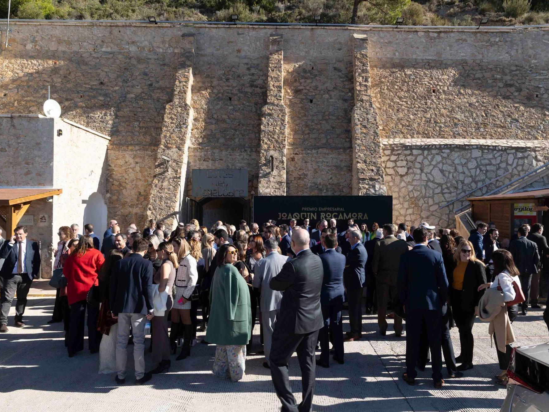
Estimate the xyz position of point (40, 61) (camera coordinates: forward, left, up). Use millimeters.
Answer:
(17808, 10239, 6356)

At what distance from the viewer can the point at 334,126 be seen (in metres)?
16.9

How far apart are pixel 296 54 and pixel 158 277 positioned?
1547 centimetres

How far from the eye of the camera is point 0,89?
57.0 ft

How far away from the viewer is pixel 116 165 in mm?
16176

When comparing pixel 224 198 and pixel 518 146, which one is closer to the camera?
pixel 518 146

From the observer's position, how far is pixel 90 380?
5009mm

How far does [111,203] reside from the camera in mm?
15943

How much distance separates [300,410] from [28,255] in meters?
5.95

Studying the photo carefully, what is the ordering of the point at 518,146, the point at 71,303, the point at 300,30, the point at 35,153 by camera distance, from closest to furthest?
the point at 71,303, the point at 35,153, the point at 518,146, the point at 300,30

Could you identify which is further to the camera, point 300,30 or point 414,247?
point 300,30

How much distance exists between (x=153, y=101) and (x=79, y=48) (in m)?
4.30

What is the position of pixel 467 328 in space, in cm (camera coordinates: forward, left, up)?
(502, -244, -154)

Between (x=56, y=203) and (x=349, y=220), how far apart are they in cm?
849

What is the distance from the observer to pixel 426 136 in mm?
17061

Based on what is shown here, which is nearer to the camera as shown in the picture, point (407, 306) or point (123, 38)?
point (407, 306)

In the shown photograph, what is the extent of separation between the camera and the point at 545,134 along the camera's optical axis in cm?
1714

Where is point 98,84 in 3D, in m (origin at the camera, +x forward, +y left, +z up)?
(17.51, 7.60, 5.24)

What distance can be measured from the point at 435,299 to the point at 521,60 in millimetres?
18471

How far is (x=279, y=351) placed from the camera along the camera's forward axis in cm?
396

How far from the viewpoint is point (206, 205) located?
19.2 metres

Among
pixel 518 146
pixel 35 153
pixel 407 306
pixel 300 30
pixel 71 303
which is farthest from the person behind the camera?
pixel 300 30

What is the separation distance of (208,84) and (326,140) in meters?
5.81
